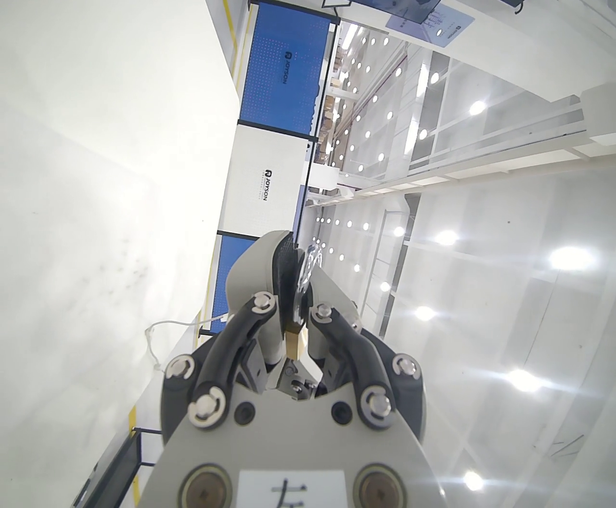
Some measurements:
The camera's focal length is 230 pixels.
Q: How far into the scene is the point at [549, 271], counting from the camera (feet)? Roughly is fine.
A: 14 ft
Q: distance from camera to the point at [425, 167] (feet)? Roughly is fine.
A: 26 ft
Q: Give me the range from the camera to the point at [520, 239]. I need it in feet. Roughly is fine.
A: 17 ft
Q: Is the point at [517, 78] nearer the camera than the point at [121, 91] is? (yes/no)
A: no
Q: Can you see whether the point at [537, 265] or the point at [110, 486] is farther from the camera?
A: the point at [537, 265]
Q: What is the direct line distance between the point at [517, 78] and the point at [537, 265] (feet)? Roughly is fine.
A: 13 ft
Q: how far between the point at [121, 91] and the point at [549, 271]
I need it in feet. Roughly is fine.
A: 22 ft
